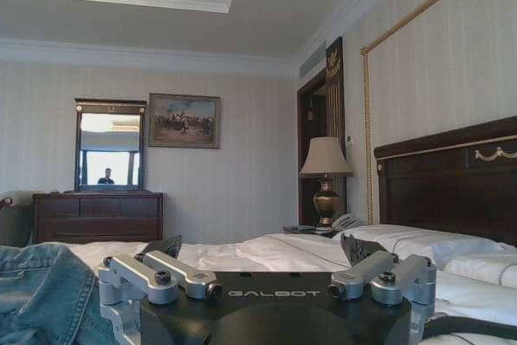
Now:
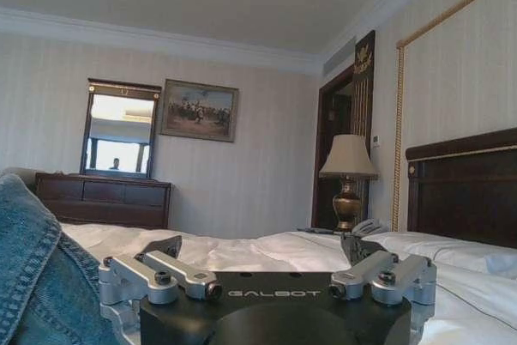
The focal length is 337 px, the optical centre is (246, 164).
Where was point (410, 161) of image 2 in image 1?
[378, 160]
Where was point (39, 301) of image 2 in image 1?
[88, 313]
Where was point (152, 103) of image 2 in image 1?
[138, 117]
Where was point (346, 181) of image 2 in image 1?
[325, 180]
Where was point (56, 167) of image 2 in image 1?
[51, 186]
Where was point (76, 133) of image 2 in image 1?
[67, 152]
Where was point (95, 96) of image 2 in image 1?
[83, 115]
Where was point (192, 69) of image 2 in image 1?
[174, 81]
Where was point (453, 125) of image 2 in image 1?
[412, 126]
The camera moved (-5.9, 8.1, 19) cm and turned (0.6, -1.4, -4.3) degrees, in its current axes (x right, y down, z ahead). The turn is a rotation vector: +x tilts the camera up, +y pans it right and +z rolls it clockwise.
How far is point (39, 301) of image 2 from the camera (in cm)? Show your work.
In image 1: (88, 313)
Lens distortion: small
With the camera's turn undone = (88, 313) rotated by (-0.6, 1.4, 4.3) degrees = (87, 304)
Disparity in x = 87 − 39 = 48 px
Pixels from centre = 87 − 246 = -159 px
Depth = (focal length × move right − pixels from centre × move ahead) ÷ disparity = (337 × (-5.9) − (-159) × 19) ÷ 48 = (-1988.3 − (-3021)) ÷ 48 = 1032.7 ÷ 48 = 21.5 cm
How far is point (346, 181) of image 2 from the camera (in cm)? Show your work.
In image 1: (325, 180)
Lens distortion: small
With the camera's turn undone = (325, 180) rotated by (-0.6, 1.4, 4.3) degrees = (332, 190)
Disparity in x = 332 − 346 = -14 px
Pixels from centre = 332 − 246 = 86 px
Depth = (focal length × move right − pixels from centre × move ahead) ÷ disparity = (337 × (-5.9) − 86 × 19) ÷ (-14) = (-1988.3 − 1634) ÷ (-14) = -3622.3 ÷ (-14) = 258.7 cm
